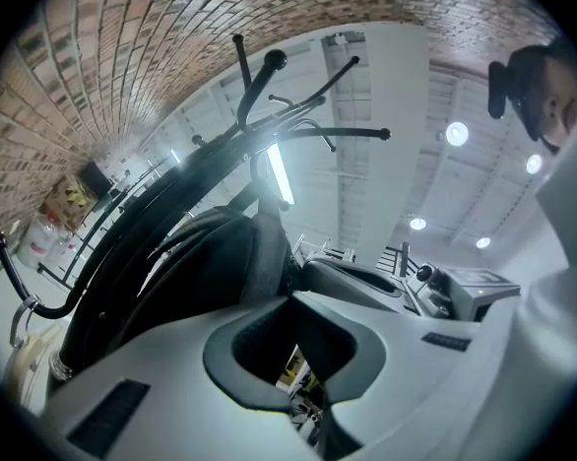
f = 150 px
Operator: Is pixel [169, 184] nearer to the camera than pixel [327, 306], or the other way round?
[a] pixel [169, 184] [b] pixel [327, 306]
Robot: [b]
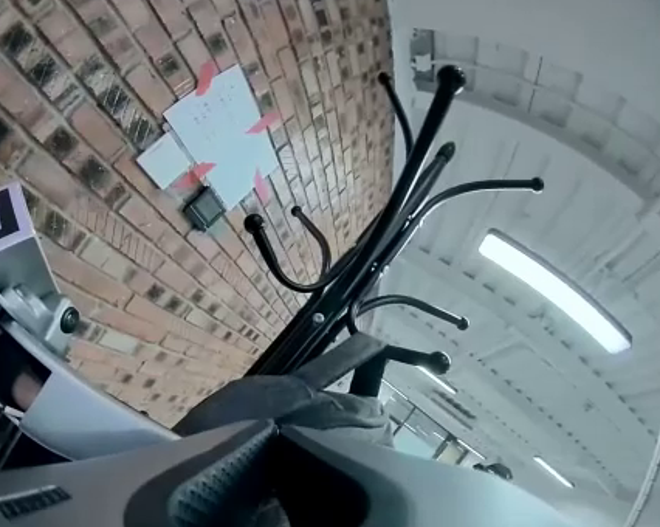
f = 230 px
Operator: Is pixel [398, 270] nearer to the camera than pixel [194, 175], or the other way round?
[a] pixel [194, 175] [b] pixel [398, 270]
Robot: [a]
